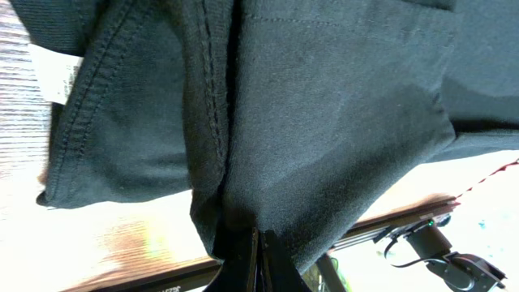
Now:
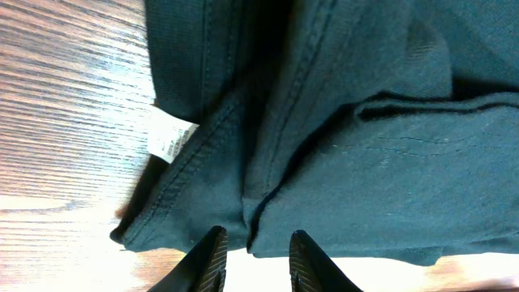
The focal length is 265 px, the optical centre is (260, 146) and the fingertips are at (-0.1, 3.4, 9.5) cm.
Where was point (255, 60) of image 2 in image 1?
out of view
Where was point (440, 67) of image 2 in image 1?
out of view
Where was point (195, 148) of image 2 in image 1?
[86, 80]
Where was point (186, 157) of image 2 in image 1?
[80, 92]
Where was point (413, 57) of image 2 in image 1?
out of view
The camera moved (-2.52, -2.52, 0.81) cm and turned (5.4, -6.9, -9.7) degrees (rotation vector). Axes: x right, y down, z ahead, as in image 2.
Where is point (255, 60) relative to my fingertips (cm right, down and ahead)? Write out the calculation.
Same point in image 1: out of view, so can't triangulate
Depth ≈ 9.1 cm
Right of the camera = (x − centre x) × depth / focal length = (255 − 260) × 9.1 / 265 = -0.2 cm
Down from the camera = (y − centre y) × depth / focal length = (60 − 146) × 9.1 / 265 = -3.0 cm
From the fingertips = (right, down, depth) − fingertips = (-0.2, -3.0, 9.1) − (-0.1, 3.4, 9.5) = (-0.1, -6.4, -0.4) cm
Is that point where the fingertips would close? no
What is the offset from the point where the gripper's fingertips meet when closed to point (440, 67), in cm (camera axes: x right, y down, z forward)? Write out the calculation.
Same point in image 1: out of view, so can't triangulate
Depth ≈ 9.9 cm
Right of the camera = (x − centre x) × depth / focal length = (440 − 260) × 9.9 / 265 = 6.7 cm
Down from the camera = (y − centre y) × depth / focal length = (67 − 146) × 9.9 / 265 = -3.0 cm
From the fingertips = (right, down, depth) − fingertips = (6.7, -3.0, 9.9) − (-0.1, 3.4, 9.5) = (6.8, -6.4, 0.4) cm
Is that point where the fingertips would close? no
